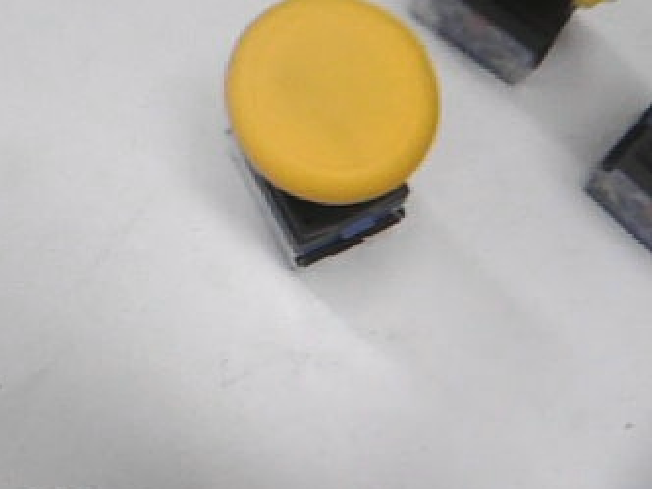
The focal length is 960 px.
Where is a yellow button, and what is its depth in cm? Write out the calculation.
Location: (334, 108)
Edges: (226, 99), (436, 99)
Span in the image = 436 - 226 = 210 px
Actual span ≈ 3.7 cm
Depth = focal length · actual span / span in the image = 960 · 3.7 / 210 = 16.9 cm
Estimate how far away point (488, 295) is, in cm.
24.8
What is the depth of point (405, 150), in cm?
17.0
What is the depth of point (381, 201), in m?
0.207
